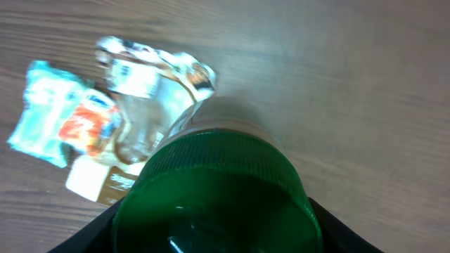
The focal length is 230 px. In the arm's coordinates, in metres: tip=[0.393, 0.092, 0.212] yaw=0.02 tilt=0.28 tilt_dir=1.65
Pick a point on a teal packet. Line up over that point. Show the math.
Teal packet: pixel (55, 88)
Where the gripper would land: (222, 209)
Error right in the image ≈ -0.222 m
Error up in the image ≈ 0.051 m
Image right, in the arm's axes = (cos(yaw), sin(yaw)) = (cos(0.02), sin(0.02)) = (1.000, 0.020)
Image up, in the arm's axes = (-sin(yaw), cos(yaw)) = (-0.020, 1.000)
Move = error right · image right + error up · image up = -0.222 · (1.000, 0.020) + 0.051 · (-0.020, 1.000) = (-0.223, 0.047) m
Goal = tip + move = (0.393, 0.092) + (-0.223, 0.047) = (0.170, 0.139) m
Distance to move = √((-0.223)² + 0.047²) = 0.228 m
Lined up before moving (within 0.02 m)? 0.228 ≥ 0.02, so no
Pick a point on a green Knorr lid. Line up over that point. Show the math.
Green Knorr lid: pixel (216, 199)
Where the gripper would land: (222, 209)
Error right in the image ≈ -0.001 m
Error up in the image ≈ 0.020 m
Image right, in the arm's axes = (cos(yaw), sin(yaw)) = (cos(0.02), sin(0.02)) = (1.000, 0.020)
Image up, in the arm's axes = (-sin(yaw), cos(yaw)) = (-0.020, 1.000)
Move = error right · image right + error up · image up = -0.001 · (1.000, 0.020) + 0.020 · (-0.020, 1.000) = (-0.001, 0.020) m
Goal = tip + move = (0.393, 0.092) + (-0.001, 0.020) = (0.392, 0.112) m
Distance to move = √((-0.001)² + 0.020²) = 0.02002 m
Lined up before moving (within 0.02 m)? 0.02002 ≥ 0.02, so no
